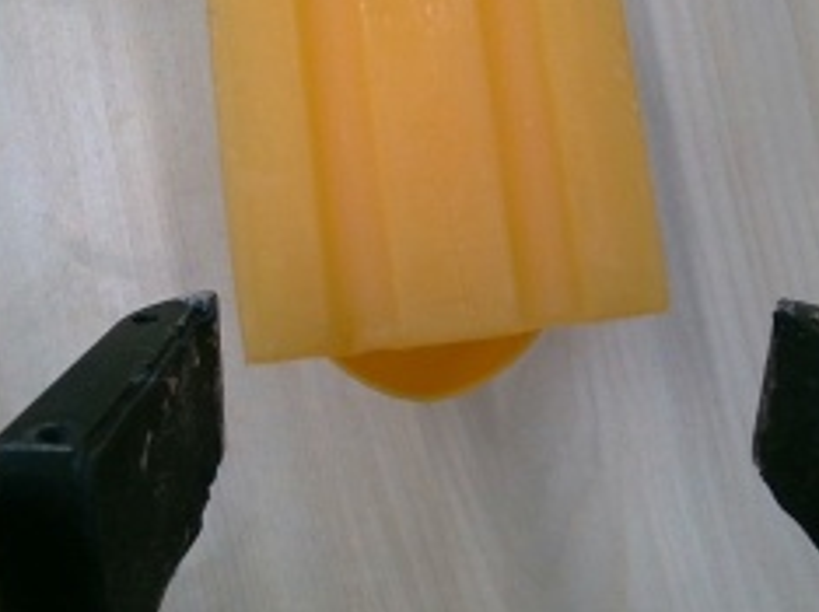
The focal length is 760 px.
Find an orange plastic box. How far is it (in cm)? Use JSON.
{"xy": [425, 110], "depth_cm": 12.8}
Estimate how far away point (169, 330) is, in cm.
8.5
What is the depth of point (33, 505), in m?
0.065
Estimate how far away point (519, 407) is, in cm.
20.9
